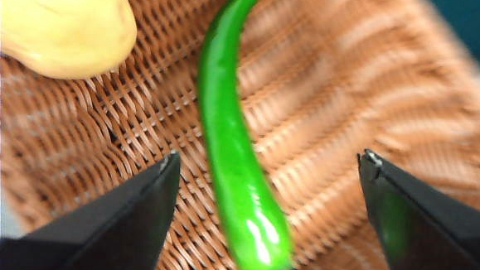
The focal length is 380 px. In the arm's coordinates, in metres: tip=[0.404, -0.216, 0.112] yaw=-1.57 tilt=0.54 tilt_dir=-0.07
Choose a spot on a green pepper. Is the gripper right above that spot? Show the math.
Green pepper: at (232, 137)
Where the gripper would land: (266, 161)
Gap right in the image ≈ -0.017 m
Gap up in the image ≈ 0.013 m
Image right, in the arm's axes = (cos(yaw), sin(yaw)) = (cos(-1.57), sin(-1.57)) = (0.001, -1.000)
Image up, in the arm's axes = (-sin(yaw), cos(yaw)) = (1.000, 0.001)
Move = gap right × image right + gap up × image up = -0.017 × (0.001, -1.000) + 0.013 × (1.000, 0.001) = (0.013, 0.017) m
New position = tip + move = (0.404, -0.216) + (0.013, 0.017) = (0.417, -0.199) m
Distance to move = √(0.013² + 0.017²) = 0.021 m
Lined up (within 0.02 m)? 0.021 ≥ 0.02, so no
